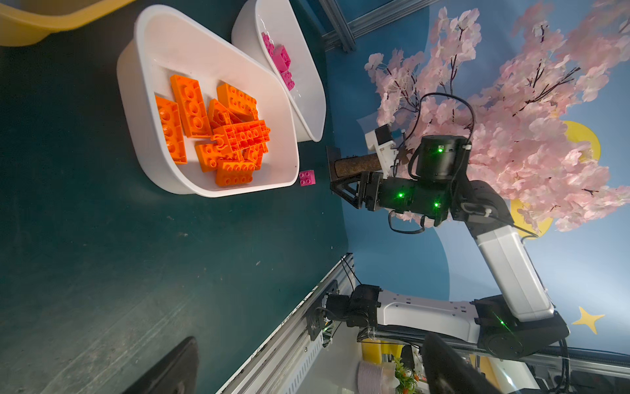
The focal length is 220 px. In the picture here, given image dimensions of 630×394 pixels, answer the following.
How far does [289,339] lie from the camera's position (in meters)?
0.436

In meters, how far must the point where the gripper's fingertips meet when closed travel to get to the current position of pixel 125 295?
0.205

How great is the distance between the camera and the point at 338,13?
2.008 feet

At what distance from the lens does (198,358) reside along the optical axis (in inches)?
3.58

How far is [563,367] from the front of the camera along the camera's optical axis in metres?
0.504

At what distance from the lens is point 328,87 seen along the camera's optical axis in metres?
0.784

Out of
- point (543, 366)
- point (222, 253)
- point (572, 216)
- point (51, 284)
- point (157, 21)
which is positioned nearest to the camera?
point (51, 284)

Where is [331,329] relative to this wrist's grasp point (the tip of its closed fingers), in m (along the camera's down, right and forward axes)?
(0.227, 0.054, 0.494)

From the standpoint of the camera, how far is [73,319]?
0.173 m

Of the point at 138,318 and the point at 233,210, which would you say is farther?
the point at 233,210

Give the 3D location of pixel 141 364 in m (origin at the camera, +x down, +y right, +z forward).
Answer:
(0.132, -0.164, 0.211)

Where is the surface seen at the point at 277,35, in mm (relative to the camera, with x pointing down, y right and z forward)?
(-334, -68, 435)

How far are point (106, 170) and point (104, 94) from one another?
0.065m

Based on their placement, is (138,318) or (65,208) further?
(138,318)

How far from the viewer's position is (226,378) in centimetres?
29.9

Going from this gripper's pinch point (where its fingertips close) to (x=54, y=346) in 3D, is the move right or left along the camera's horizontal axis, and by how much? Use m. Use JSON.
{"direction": "left", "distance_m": 0.191}

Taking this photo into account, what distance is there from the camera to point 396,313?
48.0 cm

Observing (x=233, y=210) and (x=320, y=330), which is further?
(x=320, y=330)

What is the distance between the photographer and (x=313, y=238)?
565 mm

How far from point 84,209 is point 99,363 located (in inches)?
4.76

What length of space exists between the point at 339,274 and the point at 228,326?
0.452 m

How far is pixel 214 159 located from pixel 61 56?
14.2cm

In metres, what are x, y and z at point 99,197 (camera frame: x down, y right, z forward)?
(-0.016, -0.185, 0.192)

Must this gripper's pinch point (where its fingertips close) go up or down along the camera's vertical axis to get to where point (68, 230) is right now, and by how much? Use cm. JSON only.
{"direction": "up", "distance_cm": 4.2}

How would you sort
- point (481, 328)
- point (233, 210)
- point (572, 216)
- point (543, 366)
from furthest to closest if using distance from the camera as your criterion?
1. point (543, 366)
2. point (572, 216)
3. point (481, 328)
4. point (233, 210)

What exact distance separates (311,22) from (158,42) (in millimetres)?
609

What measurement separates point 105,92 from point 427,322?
0.591 meters
